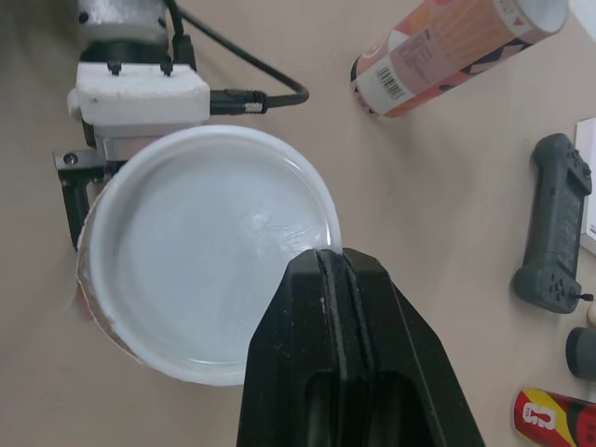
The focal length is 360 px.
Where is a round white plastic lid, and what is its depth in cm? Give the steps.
Position in the image: (203, 219)
Opposite edges: (128, 346), (281, 141)
Apparent span = sqrt((281 - 128)^2 + (346 - 141)^2) = 256 px
Physical span: about 6.5 cm
Distance from the camera = focal length * physical span / apparent span = 360 * 6.5 / 256 = 9.1 cm
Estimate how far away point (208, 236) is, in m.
0.100
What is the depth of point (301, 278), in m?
0.073
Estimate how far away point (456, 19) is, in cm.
23.5
